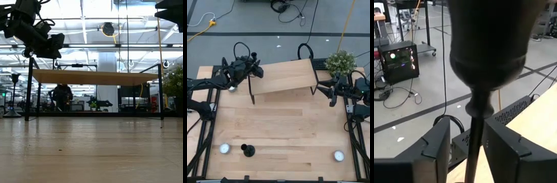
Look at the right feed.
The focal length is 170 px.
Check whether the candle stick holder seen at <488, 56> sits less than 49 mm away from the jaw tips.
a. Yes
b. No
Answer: b
